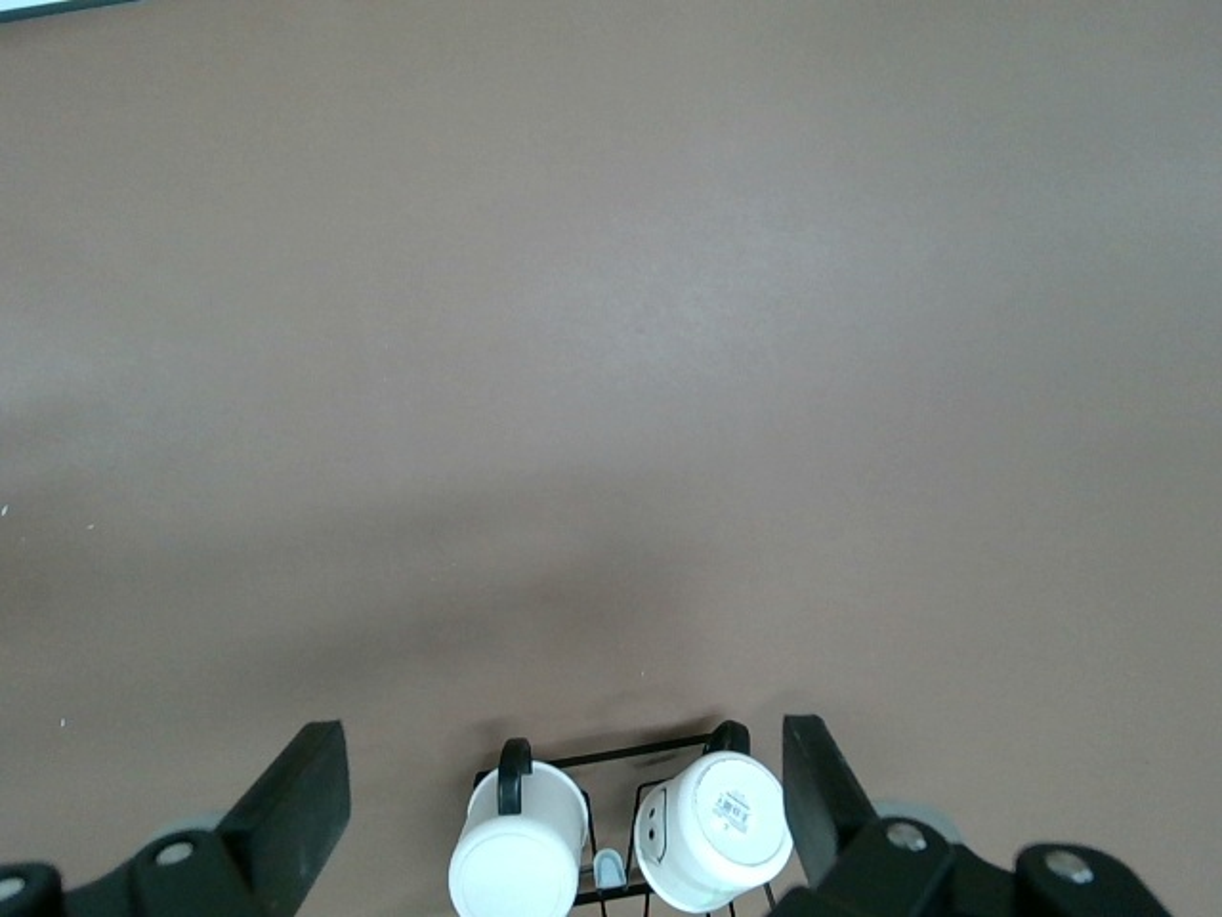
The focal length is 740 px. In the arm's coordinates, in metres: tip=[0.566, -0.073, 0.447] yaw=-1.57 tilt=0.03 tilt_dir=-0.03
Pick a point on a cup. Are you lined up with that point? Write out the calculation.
Cup: at (516, 864)
Going straight down, the gripper lands at: (597, 485)
Offset right in the picture ~ -0.055 m
Offset up in the picture ~ -0.241 m
Picture right, in the arm's axes = (cos(yaw), sin(yaw)) = (cos(-1.57), sin(-1.57)) = (0.001, -1.000)
Picture up, in the arm's axes = (-sin(yaw), cos(yaw)) = (1.000, 0.001)
Move = offset right * picture right + offset up * picture up = -0.055 * (0.001, -1.000) + (-0.241) * (1.000, 0.001) = (-0.241, 0.055) m
Goal = tip + move = (0.566, -0.073) + (-0.241, 0.055) = (0.325, -0.018) m
Distance to move = sqrt((-0.241)**2 + 0.055**2) = 0.247 m
Lined up (within 0.02 m)? 0.247 >= 0.02, so no
